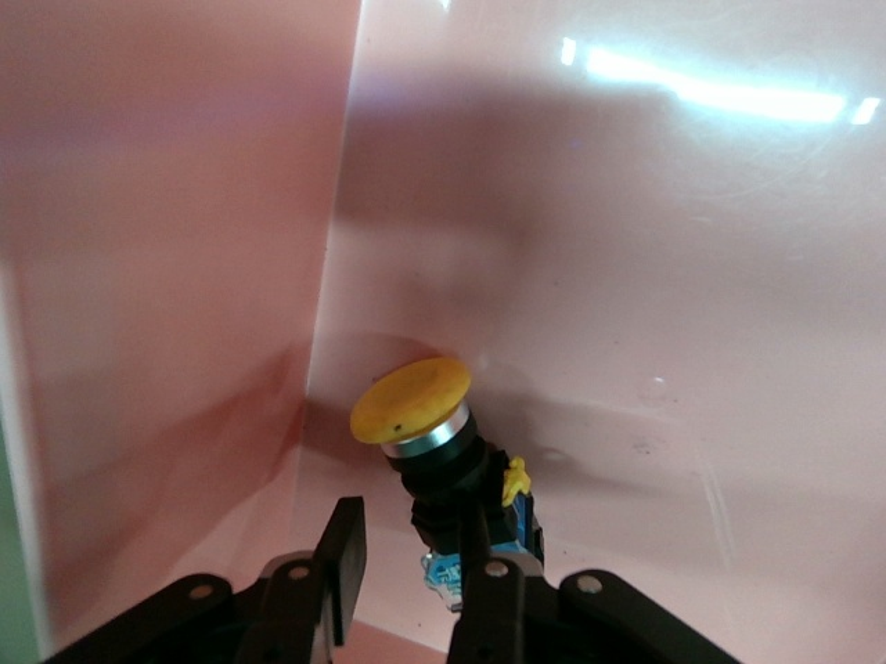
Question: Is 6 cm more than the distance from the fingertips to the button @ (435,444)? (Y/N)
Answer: Y

